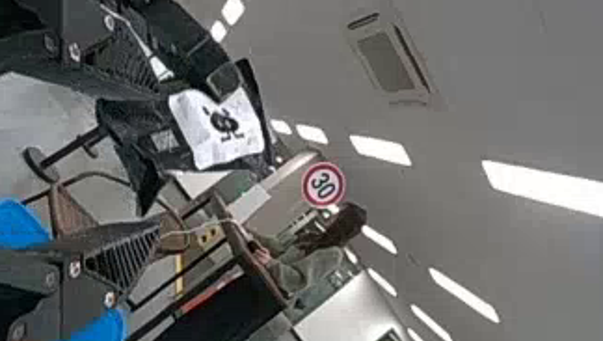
From the surface at x=557, y=77 to the surface at x=499, y=287 it is 8.9 feet.
The distance from the camera to the surface at x=443, y=15 is 8.2 feet.
Measured from the camera, the surface at x=93, y=189 is 12.6 feet away.
In camera coordinates, the surface at x=583, y=226 has a depth of 8.8 feet.
